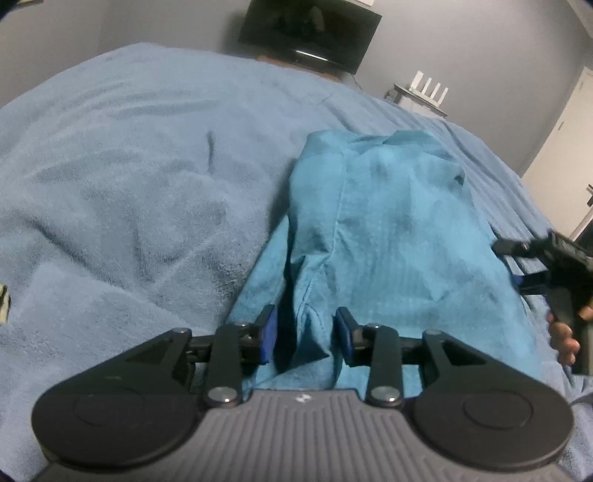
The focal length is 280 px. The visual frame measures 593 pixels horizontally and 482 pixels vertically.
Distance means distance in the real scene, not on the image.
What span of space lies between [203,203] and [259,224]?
0.053 meters

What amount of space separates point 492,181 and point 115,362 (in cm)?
102.1

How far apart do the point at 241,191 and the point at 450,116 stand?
6.989 ft

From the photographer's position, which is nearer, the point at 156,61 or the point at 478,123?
the point at 156,61

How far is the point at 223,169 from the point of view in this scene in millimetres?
255

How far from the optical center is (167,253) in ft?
0.638

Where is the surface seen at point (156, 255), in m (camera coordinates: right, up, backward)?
(-0.110, -0.007, -0.191)

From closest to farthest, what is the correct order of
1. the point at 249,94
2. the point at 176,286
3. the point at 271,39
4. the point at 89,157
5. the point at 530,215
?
1. the point at 176,286
2. the point at 89,157
3. the point at 249,94
4. the point at 530,215
5. the point at 271,39

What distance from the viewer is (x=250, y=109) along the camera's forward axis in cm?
44.5

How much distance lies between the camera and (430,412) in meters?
0.049

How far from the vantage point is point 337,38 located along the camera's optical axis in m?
1.259

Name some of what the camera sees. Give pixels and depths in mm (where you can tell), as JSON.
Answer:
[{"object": "blanket", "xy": [129, 178], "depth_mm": 231}, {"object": "teal garment", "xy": [389, 230]}]

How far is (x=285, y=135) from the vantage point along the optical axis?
16.61 inches

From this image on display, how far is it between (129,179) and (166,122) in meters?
0.157

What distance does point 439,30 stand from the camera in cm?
125.1

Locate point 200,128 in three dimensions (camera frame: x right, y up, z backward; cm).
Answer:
(-14.2, 16.8, -34.8)

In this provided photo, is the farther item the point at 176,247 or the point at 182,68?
the point at 182,68

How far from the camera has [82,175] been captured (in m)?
0.205
